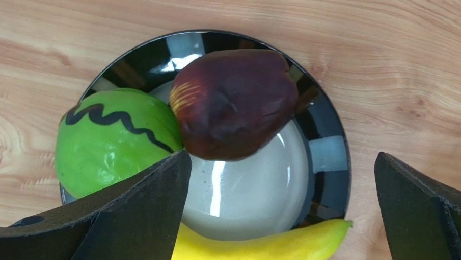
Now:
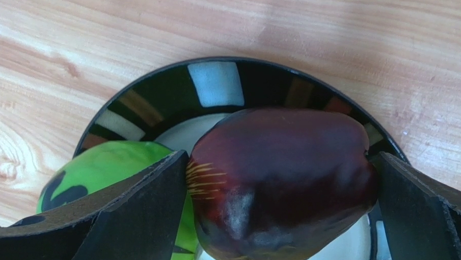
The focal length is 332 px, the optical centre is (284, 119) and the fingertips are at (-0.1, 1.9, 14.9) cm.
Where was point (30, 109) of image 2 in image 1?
[22, 97]
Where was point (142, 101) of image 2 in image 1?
[129, 69]
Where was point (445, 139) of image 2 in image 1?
[347, 82]
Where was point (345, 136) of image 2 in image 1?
[271, 59]
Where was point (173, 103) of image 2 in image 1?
[153, 69]
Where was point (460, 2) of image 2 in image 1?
out of view
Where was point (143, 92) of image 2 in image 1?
[130, 61]
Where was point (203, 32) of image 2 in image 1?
[172, 23]
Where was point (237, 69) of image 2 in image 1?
[201, 38]
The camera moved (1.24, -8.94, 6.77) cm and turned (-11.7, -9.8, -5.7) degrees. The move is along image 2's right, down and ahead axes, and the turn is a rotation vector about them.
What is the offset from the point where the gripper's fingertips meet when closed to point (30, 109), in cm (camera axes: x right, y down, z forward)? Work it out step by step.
In image 1: (22, 97)
Lens distortion: small
Without the rotation = (22, 97) rotated by (11.7, 9.8, 5.7) degrees = (102, 11)
Parallax in y = 11 - 109 = -98 px
Pixels from centre = 11 - 119 = -108 px
Depth = (focal length * move down - pixels from centre * move ahead) / parallax = (332 * (-8.94) - (-108) * 6.77) / (-98) = (-2968.08 - (-731.16)) / (-98) = -2236.92 / (-98) = 22.8 cm
Right of the camera ~ -17.7 cm
Down from the camera ~ -0.7 cm
Offset = (right, down, depth) - fingertips = (-17.7, -0.7, 22.8) - (-0.1, 1.9, 14.9) = (-17.6, -2.6, 7.9) cm
Would closing now pinch that exact spot? no
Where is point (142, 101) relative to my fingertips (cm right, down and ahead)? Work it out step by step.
In image 1: (129, 69)
Lens distortion: small
Without the rotation = (129, 69) rotated by (11.7, 9.8, 5.7) degrees = (196, -11)
Parallax in y = -11 - 101 = -112 px
Pixels from centre = -11 - 119 = -130 px
Depth = (focal length * move down - pixels from centre * move ahead) / parallax = (332 * (-8.94) - (-130) * 6.77) / (-112) = (-2968.08 - (-880.1)) / (-112) = -2087.98 / (-112) = 18.6 cm
Right of the camera = (x - centre x) * depth / focal length = (142 - 284) * 18.6 / 332 = -8.0 cm
Down from the camera = (y - centre y) * depth / focal length = (101 - 119) * 18.6 / 332 = -1.0 cm
Offset = (right, down, depth) - fingertips = (-8.0, -1.0, 18.6) - (-0.1, 1.9, 14.9) = (-7.9, -2.9, 3.7) cm
Would closing now pinch that exact spot? no
